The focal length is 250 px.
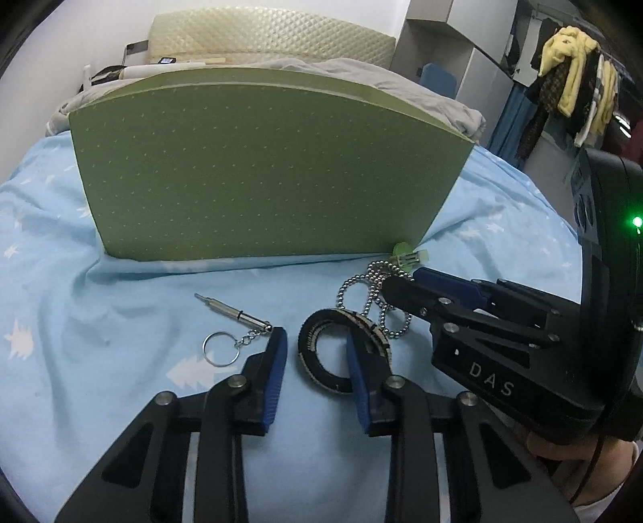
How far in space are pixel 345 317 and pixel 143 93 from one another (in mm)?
147

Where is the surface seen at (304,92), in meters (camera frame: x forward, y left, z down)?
(0.093, 0.006, -0.081)

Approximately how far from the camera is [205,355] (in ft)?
0.362

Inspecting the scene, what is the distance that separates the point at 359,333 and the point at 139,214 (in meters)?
0.134

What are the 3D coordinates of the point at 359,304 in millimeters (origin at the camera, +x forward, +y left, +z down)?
(152, -27, 22)

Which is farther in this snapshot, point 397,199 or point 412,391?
point 397,199

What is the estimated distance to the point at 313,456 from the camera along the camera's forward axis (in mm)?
87

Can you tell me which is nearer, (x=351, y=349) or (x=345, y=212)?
(x=351, y=349)

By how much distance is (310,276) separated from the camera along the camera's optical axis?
0.525ft

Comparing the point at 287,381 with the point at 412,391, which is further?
the point at 287,381

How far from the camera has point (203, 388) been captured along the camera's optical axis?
0.099m

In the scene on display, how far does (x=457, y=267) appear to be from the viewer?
20.2 cm

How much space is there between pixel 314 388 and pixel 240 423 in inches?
2.00

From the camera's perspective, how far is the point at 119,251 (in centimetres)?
12.0

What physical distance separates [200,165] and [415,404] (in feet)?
0.439

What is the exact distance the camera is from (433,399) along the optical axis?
0.071m

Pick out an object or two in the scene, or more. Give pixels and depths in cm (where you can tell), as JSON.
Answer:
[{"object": "woven black-and-cream bracelet", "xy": [321, 350]}, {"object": "bed sheet", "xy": [100, 322]}, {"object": "green dotted box", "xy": [257, 169], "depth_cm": 11.6}, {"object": "cream headboard", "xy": [273, 36]}, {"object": "small screwdriver keychain", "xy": [252, 322], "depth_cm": 12.5}]

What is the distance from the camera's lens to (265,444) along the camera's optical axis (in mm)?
87
